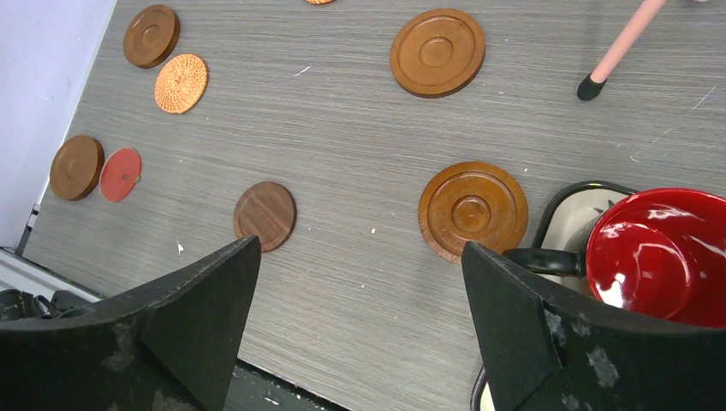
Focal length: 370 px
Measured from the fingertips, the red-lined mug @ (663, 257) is 30.8 centimetres away.
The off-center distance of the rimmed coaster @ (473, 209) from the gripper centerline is 11.4 centimetres to the right.
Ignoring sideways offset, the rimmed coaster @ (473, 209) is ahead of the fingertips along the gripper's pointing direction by 16.0 centimetres.
